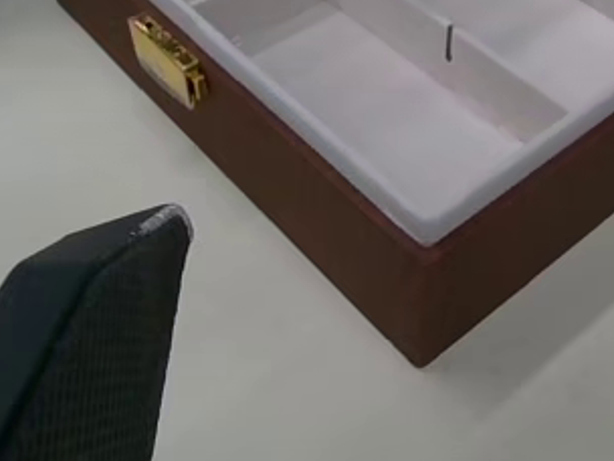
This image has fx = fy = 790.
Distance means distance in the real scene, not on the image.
How far are the point at 370,185 and the point at 570,25 from each other?
5.9 inches

Under 1 inch from the camera, the point at 27,423? (yes/no)
No

Need the farther of the point at 281,203 and the point at 279,57 from the camera.
The point at 279,57

Has the point at 370,185 got more than 10 inches of space between it and the camera? (yes/no)
No

Estimate the real-world distance between the point at 279,57 and the point at 281,203.
3.2 inches

Along the viewing direction, how far away is the point at 570,25?
11.5 inches

i need the depth for the point at 231,178
10.3 inches

